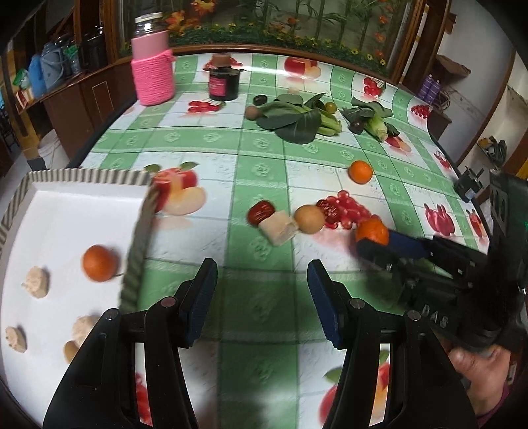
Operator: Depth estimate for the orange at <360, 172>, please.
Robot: 23 centimeters
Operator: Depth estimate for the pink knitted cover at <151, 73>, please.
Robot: 25 centimeters
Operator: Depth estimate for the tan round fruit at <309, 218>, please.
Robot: 17 centimeters
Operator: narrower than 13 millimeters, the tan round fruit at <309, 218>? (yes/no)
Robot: no
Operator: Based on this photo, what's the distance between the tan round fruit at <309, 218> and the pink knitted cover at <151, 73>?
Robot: 35 centimeters
